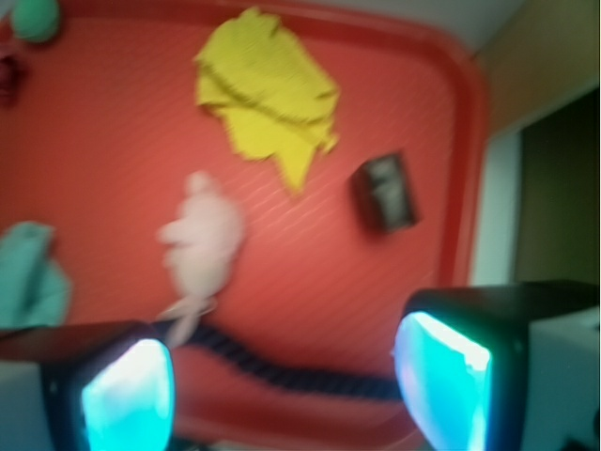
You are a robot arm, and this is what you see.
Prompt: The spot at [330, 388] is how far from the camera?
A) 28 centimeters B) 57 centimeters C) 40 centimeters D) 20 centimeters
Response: D)

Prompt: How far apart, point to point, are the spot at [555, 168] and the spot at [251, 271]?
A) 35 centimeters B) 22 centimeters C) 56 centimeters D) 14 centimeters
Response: B)

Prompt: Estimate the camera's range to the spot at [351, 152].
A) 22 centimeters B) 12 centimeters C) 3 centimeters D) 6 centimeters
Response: A)

